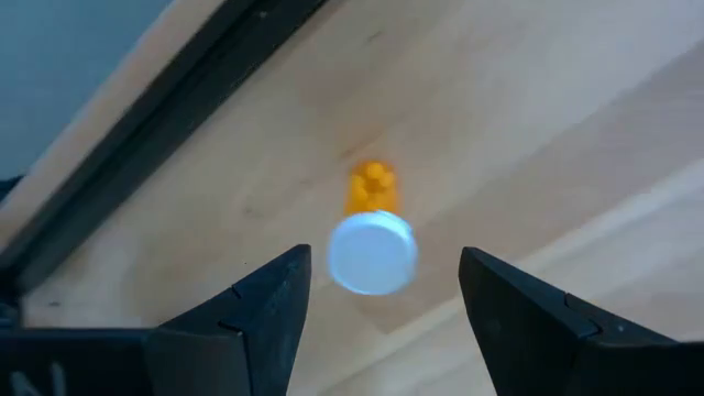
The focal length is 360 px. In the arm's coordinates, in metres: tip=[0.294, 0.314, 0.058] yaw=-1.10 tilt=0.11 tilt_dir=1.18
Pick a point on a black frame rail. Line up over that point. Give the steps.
Black frame rail: pixel (165, 121)
Spot straight below the gripper: (387, 263)
Gap right in the picture ≈ -0.095 m
Gap up in the picture ≈ 0.041 m
Picture right, in the arm's axes = (cos(yaw), sin(yaw)) = (cos(-1.10), sin(-1.10)) = (0.454, -0.891)
Picture up, in the arm's axes = (-sin(yaw), cos(yaw)) = (0.891, 0.454)
Move = gap right × picture right + gap up × picture up = -0.095 × (0.454, -0.891) + 0.041 × (0.891, 0.454) = (-0.007, 0.103) m
New position = tip + move = (0.294, 0.314) + (-0.007, 0.103) = (0.287, 0.417) m
Distance to move = √((-0.007)² + 0.103²) = 0.103 m
Lined up to begin with (within 0.02 m)? 0.103 ≥ 0.02, so no
